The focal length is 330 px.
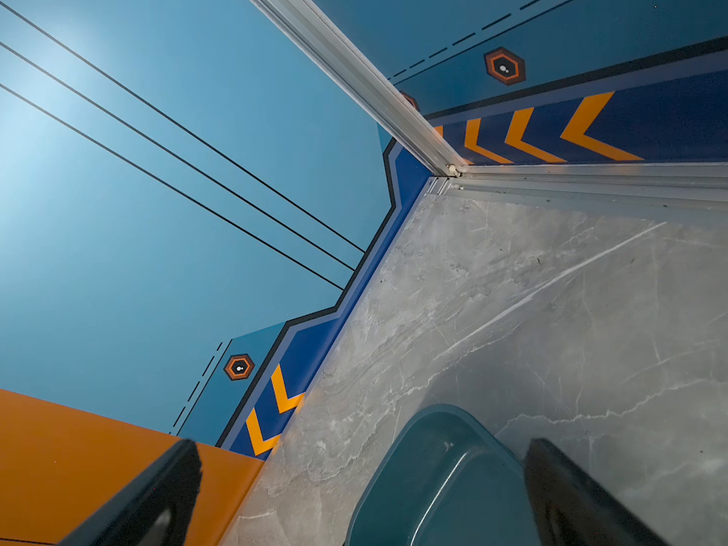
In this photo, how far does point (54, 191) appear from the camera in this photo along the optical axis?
402mm

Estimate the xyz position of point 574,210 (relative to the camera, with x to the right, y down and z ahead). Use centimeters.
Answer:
(20.2, -5.6, 32.3)

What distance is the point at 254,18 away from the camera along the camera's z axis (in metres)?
0.437

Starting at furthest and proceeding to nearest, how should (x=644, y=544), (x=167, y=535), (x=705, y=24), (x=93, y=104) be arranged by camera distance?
(x=93, y=104), (x=705, y=24), (x=167, y=535), (x=644, y=544)

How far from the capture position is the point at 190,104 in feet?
1.424

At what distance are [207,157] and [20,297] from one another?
28.2cm

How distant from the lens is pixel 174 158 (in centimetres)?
44.3

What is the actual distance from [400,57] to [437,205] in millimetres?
193

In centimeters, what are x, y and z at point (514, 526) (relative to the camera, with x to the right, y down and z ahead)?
(10.8, 17.0, 24.5)

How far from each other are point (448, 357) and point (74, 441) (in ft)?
1.759

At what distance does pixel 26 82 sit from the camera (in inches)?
14.52

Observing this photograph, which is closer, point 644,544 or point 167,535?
point 644,544

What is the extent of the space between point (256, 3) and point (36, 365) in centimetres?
53.0

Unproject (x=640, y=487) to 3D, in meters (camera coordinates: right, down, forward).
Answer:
(0.166, 0.120, 0.206)

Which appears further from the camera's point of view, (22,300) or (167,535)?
(22,300)

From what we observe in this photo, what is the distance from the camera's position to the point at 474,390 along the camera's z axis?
32.3 cm

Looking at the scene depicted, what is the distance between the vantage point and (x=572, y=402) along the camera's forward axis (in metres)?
0.253

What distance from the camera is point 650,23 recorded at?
0.225m

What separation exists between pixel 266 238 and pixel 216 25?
268mm

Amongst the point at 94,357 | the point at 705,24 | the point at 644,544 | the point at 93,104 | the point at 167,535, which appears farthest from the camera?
the point at 94,357

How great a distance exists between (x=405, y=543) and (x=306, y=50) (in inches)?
21.74

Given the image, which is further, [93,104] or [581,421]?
[93,104]

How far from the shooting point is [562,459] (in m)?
0.082
